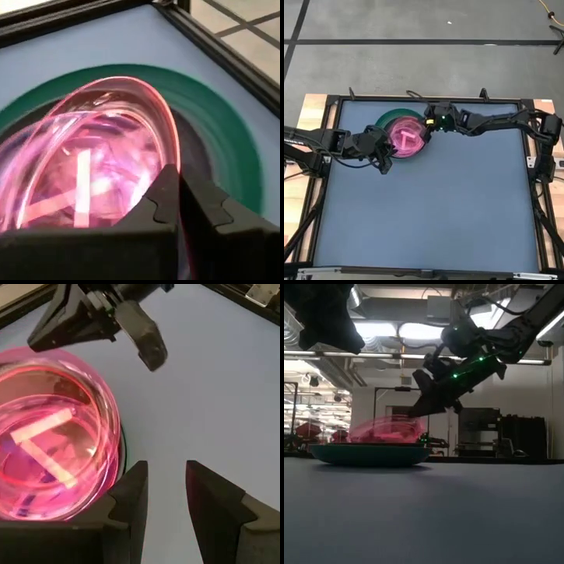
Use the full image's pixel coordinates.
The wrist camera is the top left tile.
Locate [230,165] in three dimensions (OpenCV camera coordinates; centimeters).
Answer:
(7.7, 2.1, 21.2)

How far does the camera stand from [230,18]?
6.186 ft

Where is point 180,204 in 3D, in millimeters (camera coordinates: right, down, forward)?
(14, 23, 89)

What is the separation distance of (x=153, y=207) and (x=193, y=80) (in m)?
0.202

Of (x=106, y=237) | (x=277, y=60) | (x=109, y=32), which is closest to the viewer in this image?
(x=106, y=237)

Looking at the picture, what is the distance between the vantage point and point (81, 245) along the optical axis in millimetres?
36

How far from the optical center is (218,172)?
0.209 meters

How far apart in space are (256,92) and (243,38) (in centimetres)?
167.7

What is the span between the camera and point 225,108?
0.231 meters

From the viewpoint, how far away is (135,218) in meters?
0.064

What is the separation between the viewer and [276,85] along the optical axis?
272mm

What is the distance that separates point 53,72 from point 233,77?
9.20 inches

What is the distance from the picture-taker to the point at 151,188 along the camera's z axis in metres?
0.083

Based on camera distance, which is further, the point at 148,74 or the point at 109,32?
the point at 109,32

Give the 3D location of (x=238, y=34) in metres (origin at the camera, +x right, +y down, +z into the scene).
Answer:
(0.690, -0.739, 1.747)

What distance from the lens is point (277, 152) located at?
0.800ft

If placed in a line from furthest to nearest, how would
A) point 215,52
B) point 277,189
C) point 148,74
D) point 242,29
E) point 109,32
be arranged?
point 242,29 > point 109,32 > point 215,52 > point 148,74 > point 277,189

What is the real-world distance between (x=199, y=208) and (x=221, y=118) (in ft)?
0.578

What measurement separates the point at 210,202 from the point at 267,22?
7.008 feet

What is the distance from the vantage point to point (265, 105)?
0.903ft

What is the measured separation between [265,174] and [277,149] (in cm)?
3.4

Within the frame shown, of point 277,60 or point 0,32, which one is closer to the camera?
point 0,32

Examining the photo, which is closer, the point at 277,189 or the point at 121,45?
the point at 277,189
